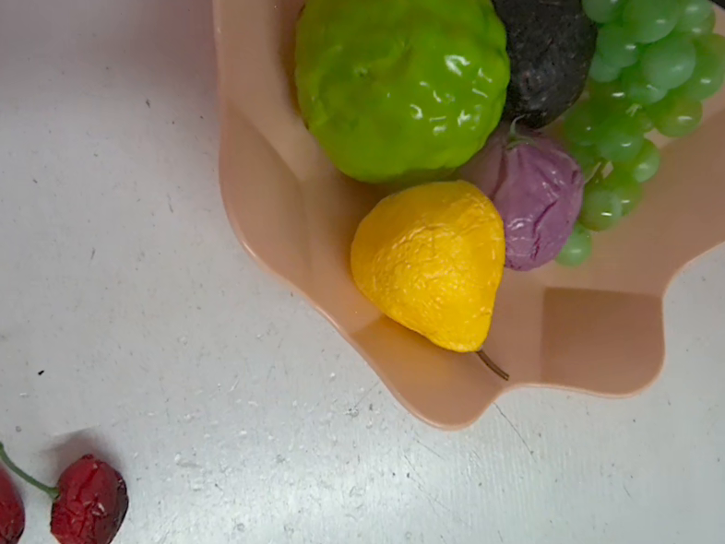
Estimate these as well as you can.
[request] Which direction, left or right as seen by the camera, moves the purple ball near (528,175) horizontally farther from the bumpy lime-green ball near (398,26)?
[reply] right
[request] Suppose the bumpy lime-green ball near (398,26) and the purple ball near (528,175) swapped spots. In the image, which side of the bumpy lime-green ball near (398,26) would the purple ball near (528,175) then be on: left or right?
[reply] left
